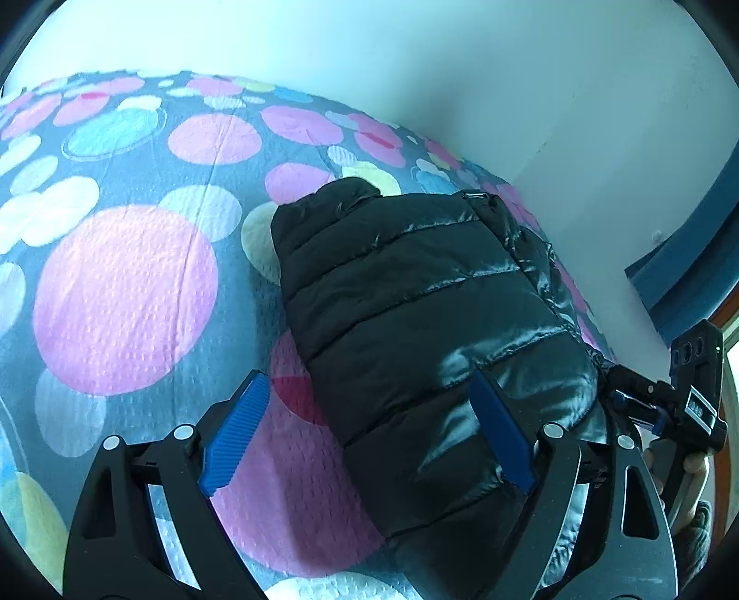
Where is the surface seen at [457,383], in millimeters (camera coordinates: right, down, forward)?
(40, 40, 124)

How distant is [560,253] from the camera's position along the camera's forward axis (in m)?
0.762

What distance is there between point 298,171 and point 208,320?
233 millimetres

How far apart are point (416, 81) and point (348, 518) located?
2.719ft

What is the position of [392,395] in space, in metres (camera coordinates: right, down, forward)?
(0.010, 0.045, 0.126)

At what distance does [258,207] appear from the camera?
0.257 metres

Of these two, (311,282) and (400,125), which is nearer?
(311,282)

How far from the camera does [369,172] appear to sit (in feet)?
1.336

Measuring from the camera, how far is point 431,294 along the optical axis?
14.8 cm

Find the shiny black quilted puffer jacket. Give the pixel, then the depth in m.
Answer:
(416,333), 0.137 m

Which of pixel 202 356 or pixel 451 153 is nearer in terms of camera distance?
pixel 202 356

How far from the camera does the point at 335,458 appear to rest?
0.151m

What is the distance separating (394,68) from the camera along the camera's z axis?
53.3 centimetres

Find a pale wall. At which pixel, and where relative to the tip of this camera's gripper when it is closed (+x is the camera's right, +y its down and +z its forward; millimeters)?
[462,69], offset (248, -652, 423)

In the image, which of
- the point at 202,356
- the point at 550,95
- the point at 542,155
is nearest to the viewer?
the point at 202,356

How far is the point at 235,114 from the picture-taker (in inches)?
13.24

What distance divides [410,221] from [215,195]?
198 mm

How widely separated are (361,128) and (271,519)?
2.038 ft

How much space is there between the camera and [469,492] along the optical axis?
0.306 ft
